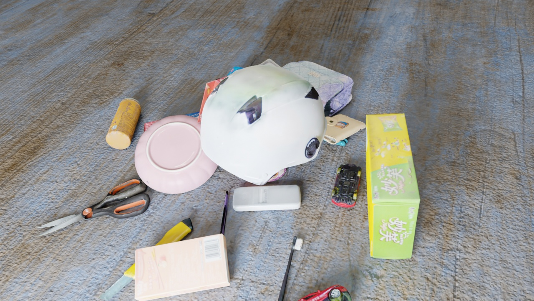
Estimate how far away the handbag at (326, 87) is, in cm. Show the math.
Edges: (289, 62), (335, 114)
Physical size ≈ 17.9 cm
Apparent size = √((335 - 289)² + (114 - 62)²) = 69 px
Focal length ≈ 380 px
Distance = focal length × physical size / apparent size = 380 × 17.9 / 69 = 98.6 cm
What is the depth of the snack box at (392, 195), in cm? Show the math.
Edges: (389, 113), (396, 259)
Physical size ≈ 25.4 cm
Apparent size = √((396 - 389)² + (259 - 113)²) = 146 px
Distance = focal length × physical size / apparent size = 380 × 25.4 / 146 = 66.1 cm
